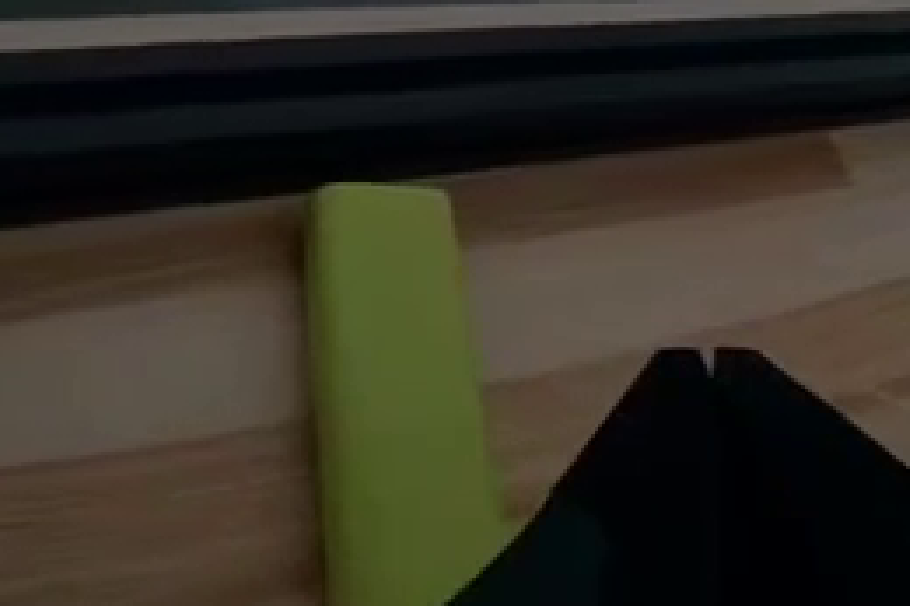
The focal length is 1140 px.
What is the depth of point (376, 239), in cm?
18.6
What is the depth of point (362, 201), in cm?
19.0
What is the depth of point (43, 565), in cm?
15.3
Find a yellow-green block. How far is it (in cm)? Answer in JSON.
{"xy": [411, 499], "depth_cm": 16.6}
